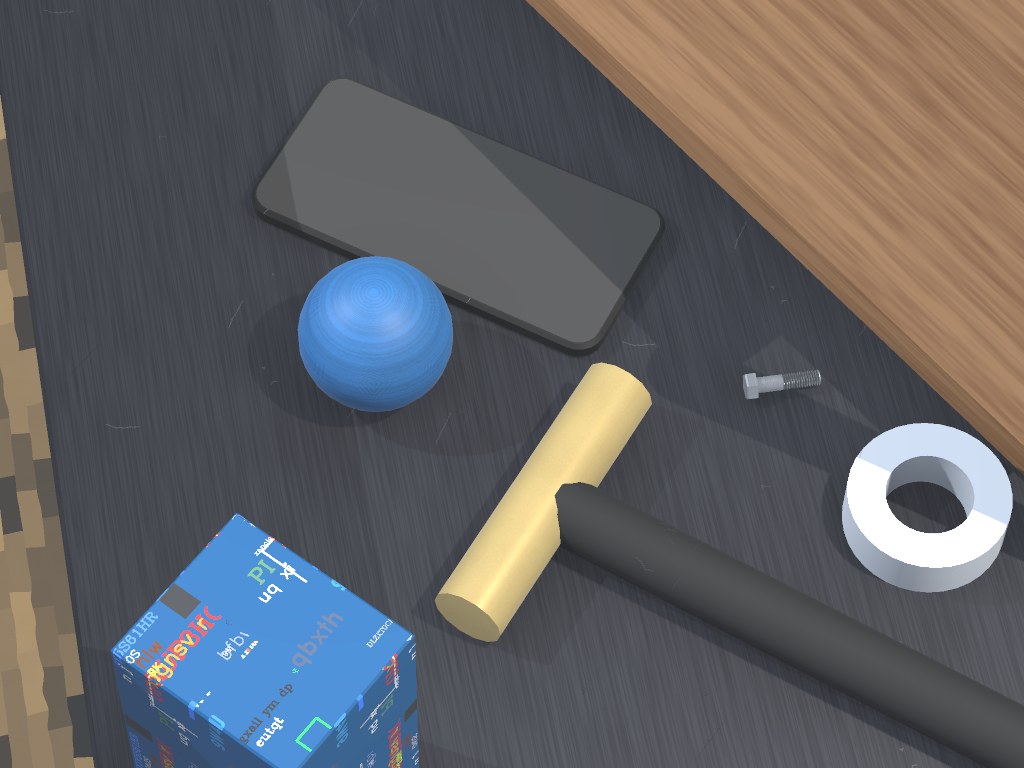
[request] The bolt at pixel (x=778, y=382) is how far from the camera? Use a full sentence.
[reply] From the lens, the bolt at pixel (x=778, y=382) is about 120 cm away.
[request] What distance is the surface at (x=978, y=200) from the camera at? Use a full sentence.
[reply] The surface at (x=978, y=200) appears at a camera distance of 124 cm.
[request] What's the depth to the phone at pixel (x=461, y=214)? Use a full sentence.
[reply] The z-distance from the camera to the phone at pixel (x=461, y=214) is 124 cm.
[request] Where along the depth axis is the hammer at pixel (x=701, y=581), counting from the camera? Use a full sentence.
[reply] From the viewpoint of this photo, the hammer at pixel (x=701, y=581) is 114 cm away.
